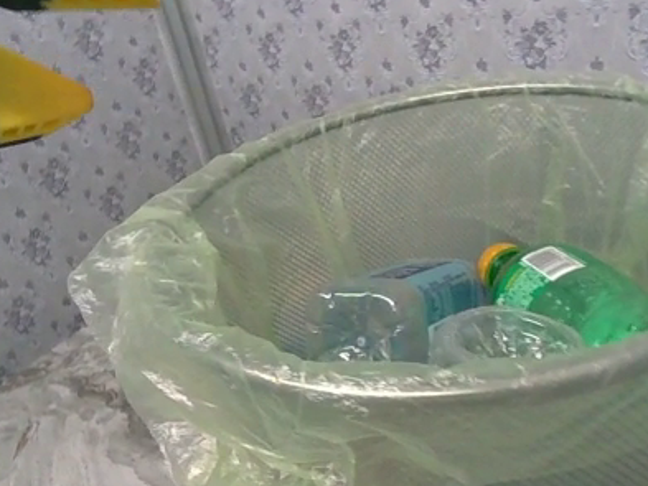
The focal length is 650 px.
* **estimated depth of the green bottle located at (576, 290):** 27.6cm
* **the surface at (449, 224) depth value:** 41.5cm
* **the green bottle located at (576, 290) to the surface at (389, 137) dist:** 16.0cm
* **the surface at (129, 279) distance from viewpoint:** 25.9cm
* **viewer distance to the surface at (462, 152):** 39.4cm
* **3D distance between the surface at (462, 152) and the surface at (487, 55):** 30.7cm
